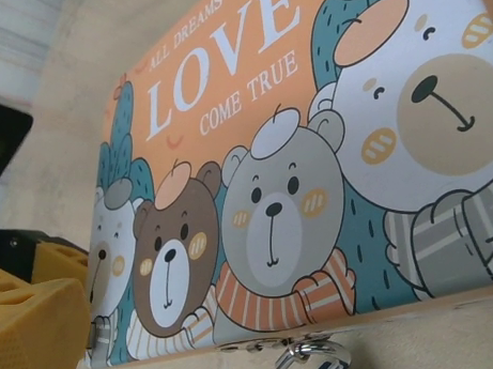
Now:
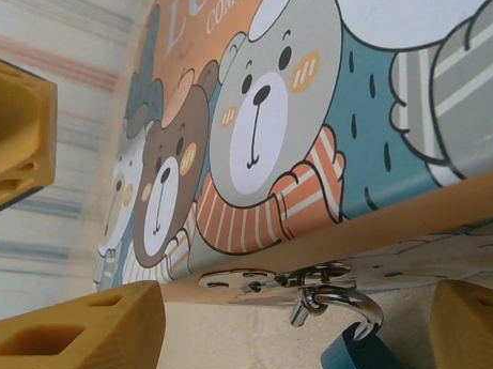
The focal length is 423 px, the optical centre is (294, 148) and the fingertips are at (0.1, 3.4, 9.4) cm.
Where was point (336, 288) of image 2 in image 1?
[314, 341]
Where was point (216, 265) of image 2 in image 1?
[241, 338]
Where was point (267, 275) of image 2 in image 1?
[277, 340]
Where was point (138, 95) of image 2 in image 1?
[114, 167]
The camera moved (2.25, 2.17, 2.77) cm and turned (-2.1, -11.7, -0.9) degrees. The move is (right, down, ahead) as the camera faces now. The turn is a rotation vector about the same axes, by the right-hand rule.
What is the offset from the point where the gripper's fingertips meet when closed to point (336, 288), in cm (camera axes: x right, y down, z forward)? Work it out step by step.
Match in image 1: (314, 341)
Lens distortion: small
Without the rotation = (314, 341) rotated by (2.1, 11.7, 0.9) degrees = (399, 329)
Shift in x = 399 − 336 = 63 px
Pixels from centre = 399 − 294 = 105 px
Depth = (focal length × move right − pixels from centre × move ahead) / shift = (423 × 2.25 − 105 × 2.77) / 63 = (951.75 − 290.85) / 63 = 660.9 / 63 = 10.5 cm
Right of the camera = (x − centre x) × depth / focal length = (336 − 294) × 10.5 / 423 = 1.0 cm
Down from the camera = (y − centre y) × depth / focal length = (288 − 148) × 10.5 / 423 = 3.5 cm
Offset = (right, down, depth) − fingertips = (1.0, 3.5, 10.5) − (0.1, 3.4, 9.4) = (0.9, 0.1, 1.1) cm
If I closed now, would that point be between the fingertips? maybe
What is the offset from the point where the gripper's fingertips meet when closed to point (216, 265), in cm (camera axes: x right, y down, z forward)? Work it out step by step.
Match in image 1: (241, 338)
Lens distortion: small
Without the rotation = (241, 338) rotated by (2.1, 11.7, 0.9) degrees = (325, 319)
Shift in x = 325 − 216 = 109 px
Pixels from centre = 325 − 294 = 31 px
Depth = (focal length × move right − pixels from centre × move ahead) / shift = (423 × 2.25 − 31 × 2.77) / 109 = (951.75 − 85.87) / 109 = 865.88 / 109 = 7.9 cm
Right of the camera = (x − centre x) × depth / focal length = (216 − 294) × 7.9 / 423 = -1.5 cm
Down from the camera = (y − centre y) × depth / focal length = (265 − 148) × 7.9 / 423 = 2.2 cm
Offset = (right, down, depth) − fingertips = (-1.5, 2.2, 7.9) − (0.1, 3.4, 9.4) = (-1.6, -1.2, -1.5) cm
If I closed now, would that point be between the fingertips? maybe
